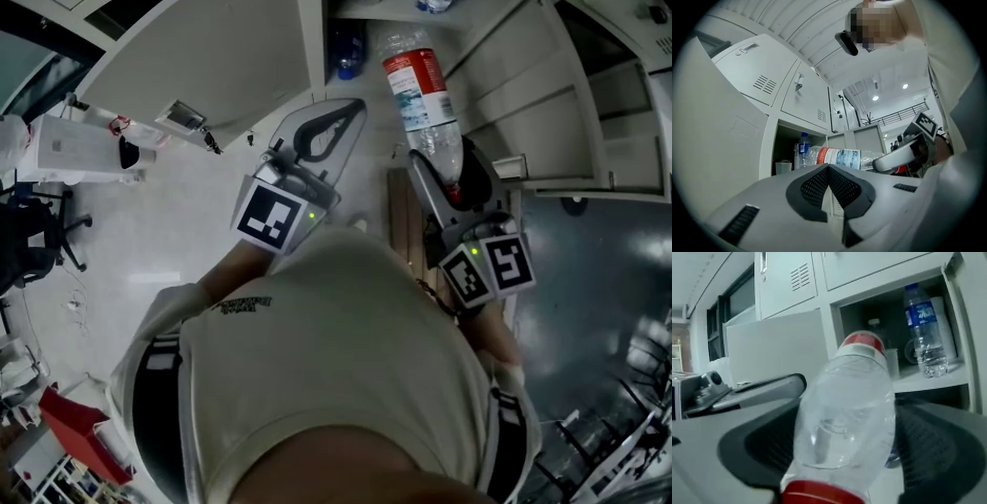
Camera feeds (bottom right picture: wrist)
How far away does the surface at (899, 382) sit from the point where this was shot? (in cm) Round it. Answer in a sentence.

The distance between the lens and the surface at (899, 382) is 34 cm.

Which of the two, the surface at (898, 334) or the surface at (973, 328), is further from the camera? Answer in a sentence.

Comparing the surface at (898, 334) with the surface at (973, 328), the object at greater depth is the surface at (898, 334).

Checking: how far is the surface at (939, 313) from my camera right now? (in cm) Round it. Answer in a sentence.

Relative to the camera, the surface at (939, 313) sits at a depth of 37 cm.

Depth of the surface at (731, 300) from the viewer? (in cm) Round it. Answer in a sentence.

The surface at (731, 300) sits 250 cm from the camera.

